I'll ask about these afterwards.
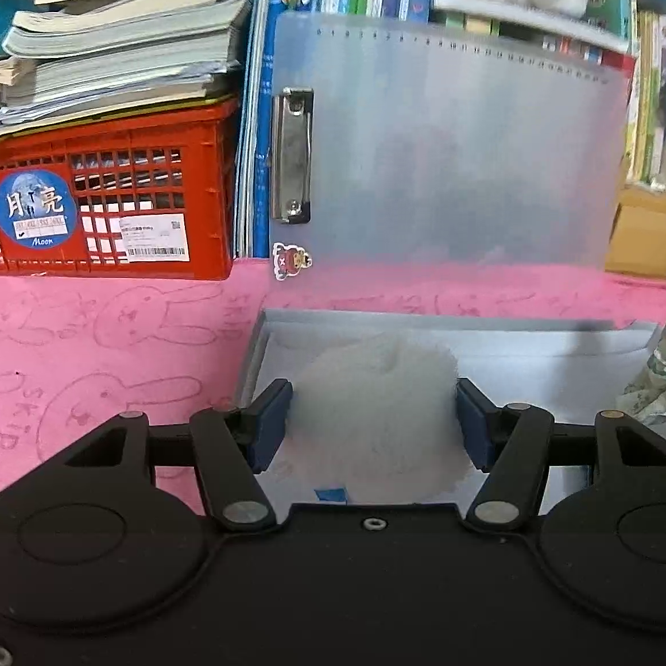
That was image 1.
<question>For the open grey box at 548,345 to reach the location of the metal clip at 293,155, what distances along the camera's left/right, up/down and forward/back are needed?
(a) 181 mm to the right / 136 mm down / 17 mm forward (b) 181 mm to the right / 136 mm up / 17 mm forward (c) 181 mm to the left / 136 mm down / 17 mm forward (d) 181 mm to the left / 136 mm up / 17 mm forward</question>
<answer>d</answer>
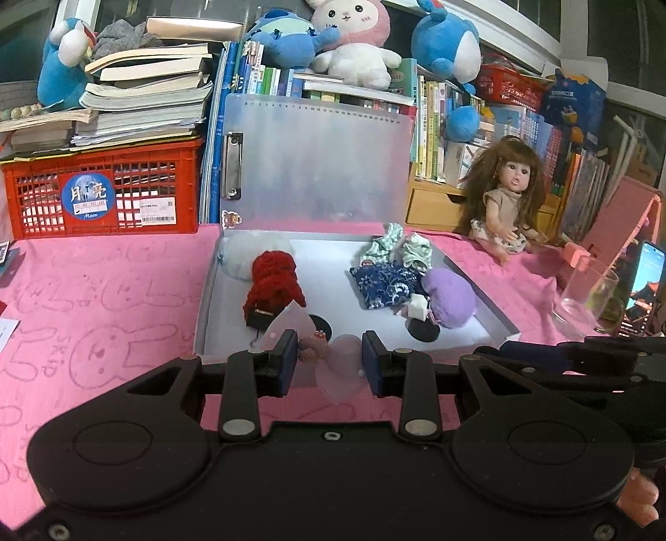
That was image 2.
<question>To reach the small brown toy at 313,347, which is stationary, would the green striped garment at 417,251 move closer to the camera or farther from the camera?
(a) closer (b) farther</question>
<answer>a</answer>
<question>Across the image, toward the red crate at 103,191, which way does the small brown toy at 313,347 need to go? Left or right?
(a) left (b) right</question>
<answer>a</answer>
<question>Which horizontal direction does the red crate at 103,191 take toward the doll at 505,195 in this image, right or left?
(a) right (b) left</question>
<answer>a</answer>
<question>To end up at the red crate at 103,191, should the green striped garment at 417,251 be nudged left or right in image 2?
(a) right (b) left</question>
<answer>b</answer>
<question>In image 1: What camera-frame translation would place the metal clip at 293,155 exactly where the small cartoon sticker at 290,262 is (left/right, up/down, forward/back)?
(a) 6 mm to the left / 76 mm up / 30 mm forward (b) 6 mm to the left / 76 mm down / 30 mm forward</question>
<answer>b</answer>
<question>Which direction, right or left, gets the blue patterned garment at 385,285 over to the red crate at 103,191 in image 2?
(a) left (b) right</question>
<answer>a</answer>
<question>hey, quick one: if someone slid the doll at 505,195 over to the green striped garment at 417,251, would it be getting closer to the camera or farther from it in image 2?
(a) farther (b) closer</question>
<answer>b</answer>
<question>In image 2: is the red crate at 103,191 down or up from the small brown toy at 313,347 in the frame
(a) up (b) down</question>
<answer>a</answer>
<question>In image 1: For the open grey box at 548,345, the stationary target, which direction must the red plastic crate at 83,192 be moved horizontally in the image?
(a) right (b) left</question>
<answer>a</answer>
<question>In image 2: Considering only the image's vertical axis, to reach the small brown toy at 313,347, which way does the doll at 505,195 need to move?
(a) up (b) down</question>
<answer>b</answer>
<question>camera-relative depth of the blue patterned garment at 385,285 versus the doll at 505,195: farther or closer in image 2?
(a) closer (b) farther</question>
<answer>a</answer>
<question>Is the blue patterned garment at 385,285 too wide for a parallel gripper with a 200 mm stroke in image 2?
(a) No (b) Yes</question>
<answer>a</answer>
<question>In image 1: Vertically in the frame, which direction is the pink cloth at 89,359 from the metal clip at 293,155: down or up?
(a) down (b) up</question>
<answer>a</answer>
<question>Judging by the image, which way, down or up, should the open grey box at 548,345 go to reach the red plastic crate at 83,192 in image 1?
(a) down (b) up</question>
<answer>b</answer>
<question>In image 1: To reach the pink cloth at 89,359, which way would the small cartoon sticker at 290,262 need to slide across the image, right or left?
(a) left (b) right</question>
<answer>a</answer>
